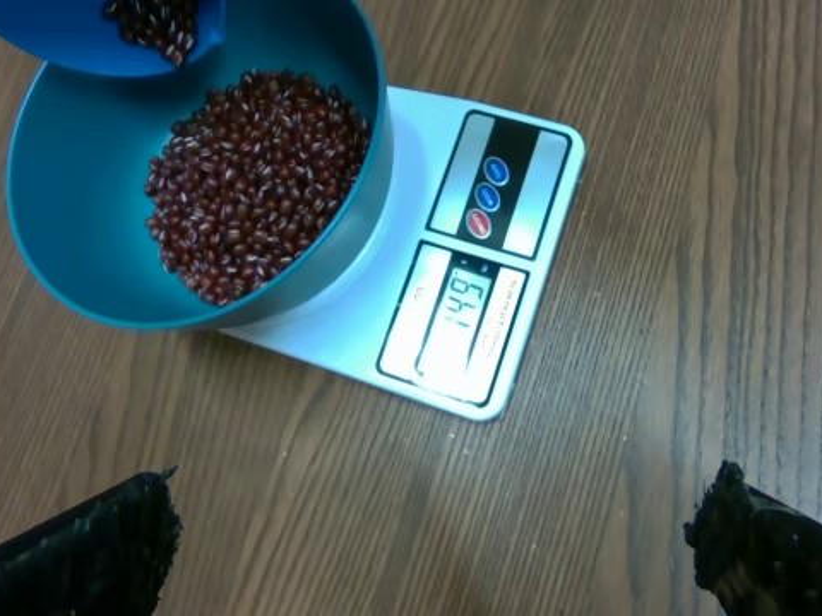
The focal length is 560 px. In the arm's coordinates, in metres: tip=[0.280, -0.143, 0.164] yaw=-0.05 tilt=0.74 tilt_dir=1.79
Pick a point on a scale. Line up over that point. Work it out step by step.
Scale: pixel (495, 223)
Where the gripper would land: (531, 471)
Error right in the picture: about -0.013 m
Error up in the picture: about 0.117 m
Picture right, in the arm's axes = (cos(yaw), sin(yaw)) = (cos(-0.05), sin(-0.05)) = (0.999, -0.050)
Picture up, in the arm's axes = (-sin(yaw), cos(yaw)) = (0.050, 0.999)
Move = error right * picture right + error up * picture up = -0.013 * (0.999, -0.050) + 0.117 * (0.050, 0.999) = (-0.007, 0.118) m
New position = tip + move = (0.280, -0.143) + (-0.007, 0.118) = (0.273, -0.025) m
Length of the move = sqrt((-0.007)^2 + 0.118^2) = 0.118 m
Lined up before the move (within 0.02 m)? 0.118 >= 0.02, so no
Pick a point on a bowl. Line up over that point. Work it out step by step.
Bowl: pixel (69, 257)
Where the gripper would land: (531, 471)
Error right in the picture: about -0.183 m
Error up in the picture: about 0.086 m
Picture right, in the arm's axes = (cos(yaw), sin(yaw)) = (cos(-0.05), sin(-0.05)) = (0.999, -0.050)
Picture up, in the arm's axes = (-sin(yaw), cos(yaw)) = (0.050, 0.999)
Move = error right * picture right + error up * picture up = -0.183 * (0.999, -0.050) + 0.086 * (0.050, 0.999) = (-0.179, 0.095) m
New position = tip + move = (0.280, -0.143) + (-0.179, 0.095) = (0.101, -0.048) m
Length of the move = sqrt((-0.179)^2 + 0.095^2) = 0.203 m
Lined up before the move (within 0.02 m)? 0.203 >= 0.02, so no
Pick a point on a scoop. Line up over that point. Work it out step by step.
Scoop: pixel (86, 35)
Where the gripper would land: (531, 471)
Error right in the picture: about -0.179 m
Error up in the picture: about 0.185 m
Picture right, in the arm's axes = (cos(yaw), sin(yaw)) = (cos(-0.05), sin(-0.05)) = (0.999, -0.050)
Picture up, in the arm's axes = (-sin(yaw), cos(yaw)) = (0.050, 0.999)
Move = error right * picture right + error up * picture up = -0.179 * (0.999, -0.050) + 0.185 * (0.050, 0.999) = (-0.170, 0.194) m
New position = tip + move = (0.280, -0.143) + (-0.170, 0.194) = (0.110, 0.051) m
Length of the move = sqrt((-0.170)^2 + 0.194^2) = 0.258 m
Lined up before the move (within 0.02 m)? 0.258 >= 0.02, so no
